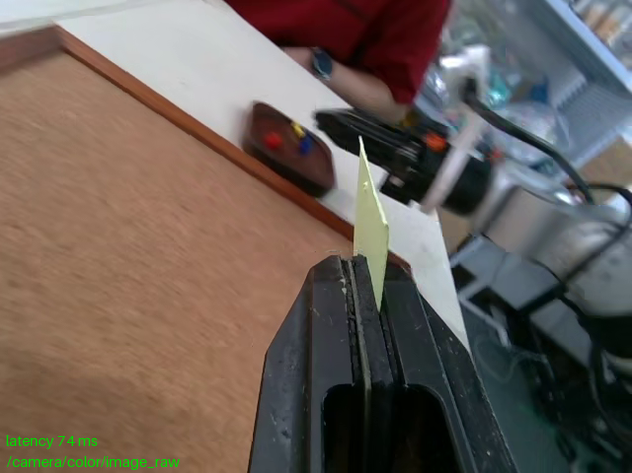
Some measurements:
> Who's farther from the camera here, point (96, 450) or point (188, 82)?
Point (188, 82).
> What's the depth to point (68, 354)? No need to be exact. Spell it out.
Five inches.
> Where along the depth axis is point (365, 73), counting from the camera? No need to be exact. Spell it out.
Thirty-one inches.
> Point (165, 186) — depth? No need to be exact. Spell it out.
Nine inches.
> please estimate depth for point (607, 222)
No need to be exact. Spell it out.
Ten inches.
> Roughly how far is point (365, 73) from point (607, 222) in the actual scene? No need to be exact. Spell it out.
Twenty-five inches.
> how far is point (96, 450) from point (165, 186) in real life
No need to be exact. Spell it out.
Five inches.
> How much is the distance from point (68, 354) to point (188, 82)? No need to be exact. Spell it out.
Ten inches.
